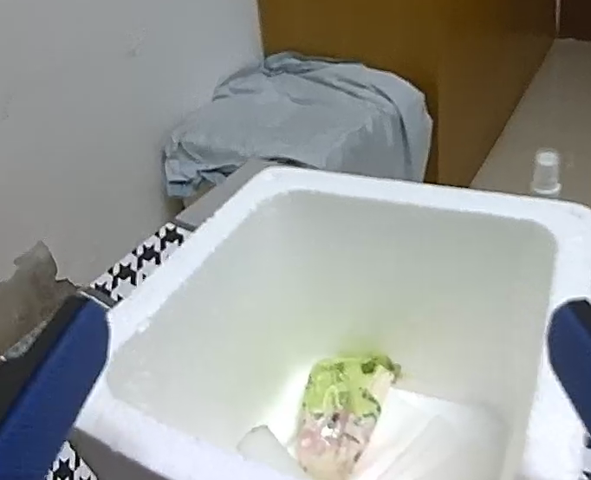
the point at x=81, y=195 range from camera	122.7 centimeters
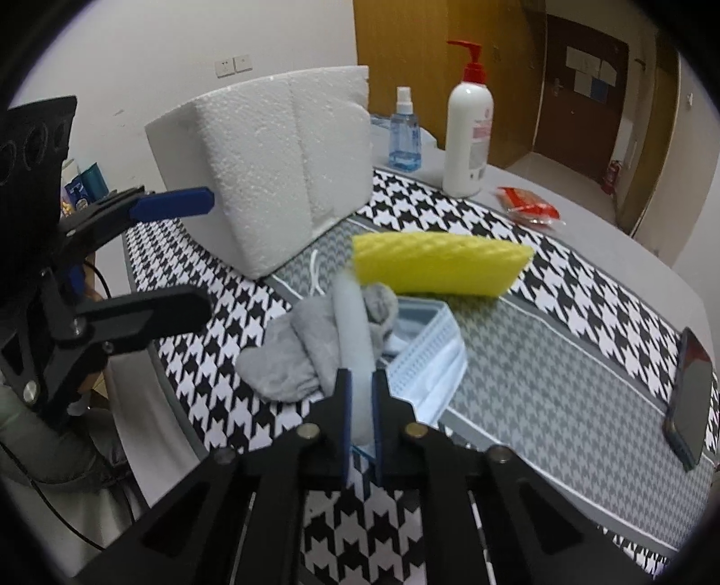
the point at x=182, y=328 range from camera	7.9 centimeters
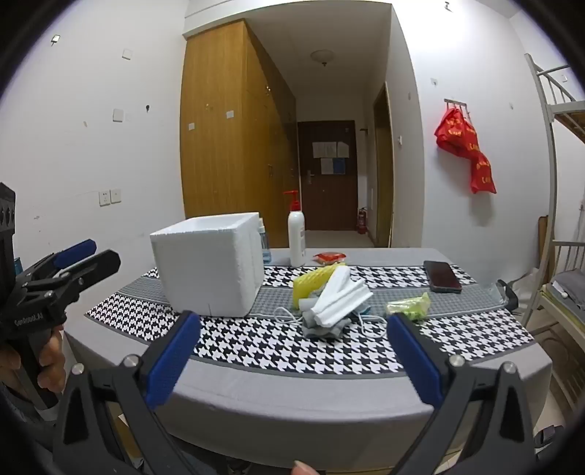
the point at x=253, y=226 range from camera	45.0 centimeters
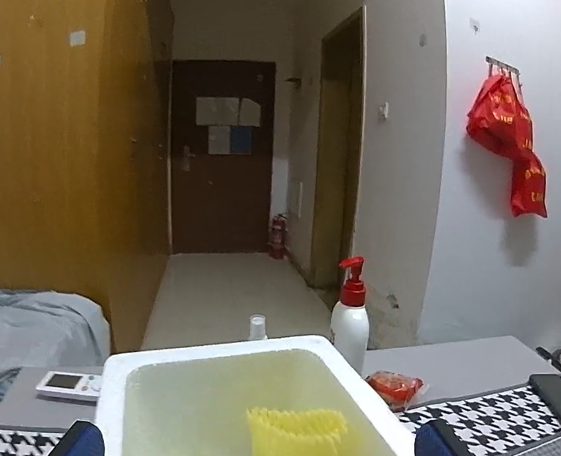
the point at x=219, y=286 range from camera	303.4 centimeters
